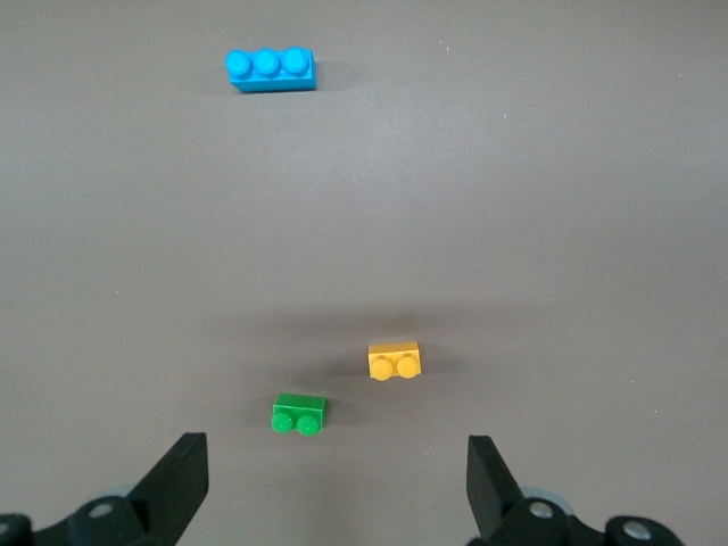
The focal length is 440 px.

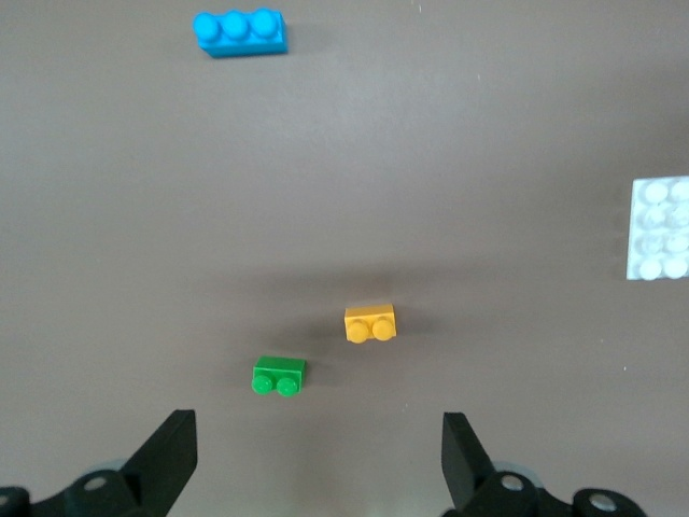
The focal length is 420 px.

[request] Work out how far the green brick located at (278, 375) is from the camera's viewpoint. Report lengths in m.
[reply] 0.522
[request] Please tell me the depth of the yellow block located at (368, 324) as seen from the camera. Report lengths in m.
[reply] 0.521
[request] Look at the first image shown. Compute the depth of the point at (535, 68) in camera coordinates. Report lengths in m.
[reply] 0.503
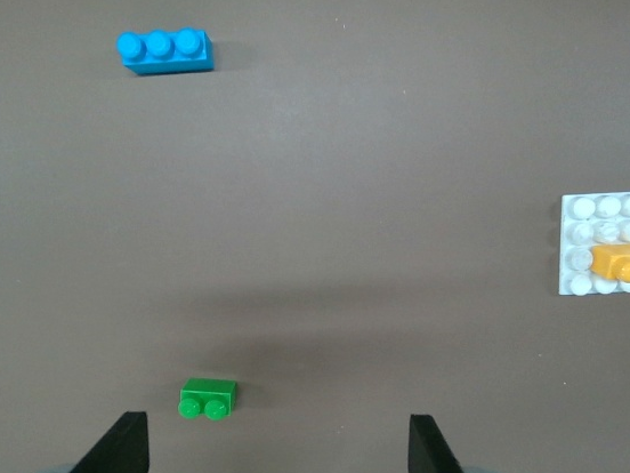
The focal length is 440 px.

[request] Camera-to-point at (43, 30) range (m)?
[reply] 0.506
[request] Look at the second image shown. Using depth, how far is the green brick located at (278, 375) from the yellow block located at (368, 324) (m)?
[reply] 0.130
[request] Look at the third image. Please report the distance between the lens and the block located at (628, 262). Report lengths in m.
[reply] 0.503
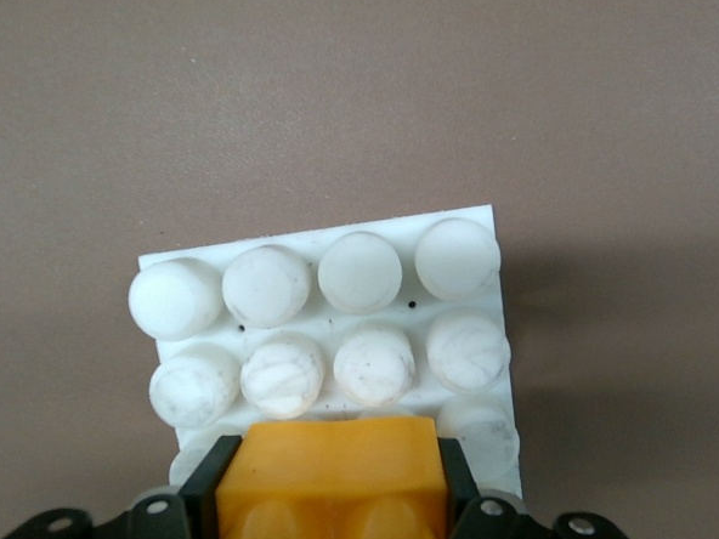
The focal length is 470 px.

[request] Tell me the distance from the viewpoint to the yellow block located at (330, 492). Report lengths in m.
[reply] 0.115
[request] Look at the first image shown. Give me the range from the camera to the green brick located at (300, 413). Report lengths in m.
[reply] 0.531
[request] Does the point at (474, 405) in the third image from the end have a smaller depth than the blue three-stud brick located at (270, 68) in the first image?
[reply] No.
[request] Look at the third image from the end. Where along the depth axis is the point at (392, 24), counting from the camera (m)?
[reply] 0.468
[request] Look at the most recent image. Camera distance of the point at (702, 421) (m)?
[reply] 0.169
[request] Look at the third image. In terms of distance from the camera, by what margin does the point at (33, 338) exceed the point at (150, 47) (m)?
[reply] 0.084
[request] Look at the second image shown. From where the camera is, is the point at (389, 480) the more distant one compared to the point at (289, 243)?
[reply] Yes.
